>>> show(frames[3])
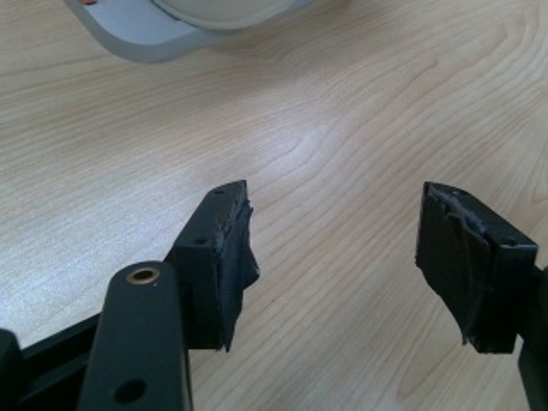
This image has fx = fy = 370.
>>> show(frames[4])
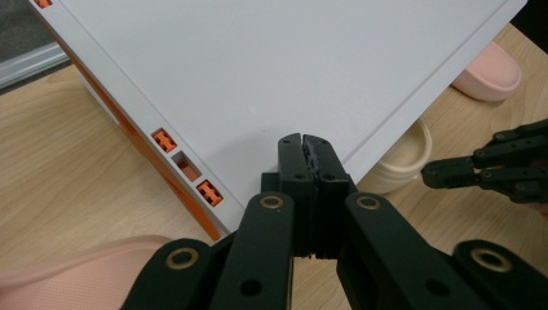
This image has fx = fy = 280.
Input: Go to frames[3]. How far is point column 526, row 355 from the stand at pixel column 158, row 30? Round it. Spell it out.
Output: Twenty centimetres.
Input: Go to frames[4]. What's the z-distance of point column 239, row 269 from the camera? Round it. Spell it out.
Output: Five centimetres.
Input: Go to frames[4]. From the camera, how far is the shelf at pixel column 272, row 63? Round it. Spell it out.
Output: Thirteen centimetres.
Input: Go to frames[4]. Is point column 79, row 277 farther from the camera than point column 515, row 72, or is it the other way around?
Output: Point column 515, row 72.
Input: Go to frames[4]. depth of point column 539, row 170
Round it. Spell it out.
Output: Twenty-one centimetres.
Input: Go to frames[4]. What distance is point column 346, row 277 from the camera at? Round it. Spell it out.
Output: Eight centimetres.
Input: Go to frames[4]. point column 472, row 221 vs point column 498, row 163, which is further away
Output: Point column 472, row 221.
